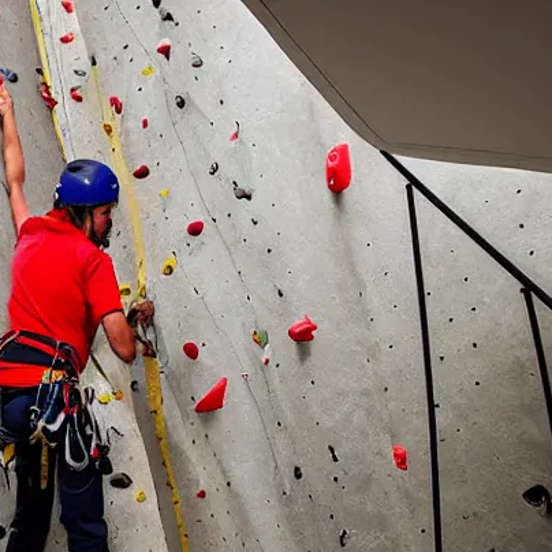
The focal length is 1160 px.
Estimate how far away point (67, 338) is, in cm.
414.6
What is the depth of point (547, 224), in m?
3.47
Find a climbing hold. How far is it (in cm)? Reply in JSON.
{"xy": [339, 168], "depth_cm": 397.1}
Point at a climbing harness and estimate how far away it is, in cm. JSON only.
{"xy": [38, 405], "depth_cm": 402.5}
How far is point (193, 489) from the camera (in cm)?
459.3
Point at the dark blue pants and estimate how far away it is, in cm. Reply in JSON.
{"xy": [36, 537], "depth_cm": 424.9}
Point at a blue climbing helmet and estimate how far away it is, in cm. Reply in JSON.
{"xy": [86, 185], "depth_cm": 416.5}
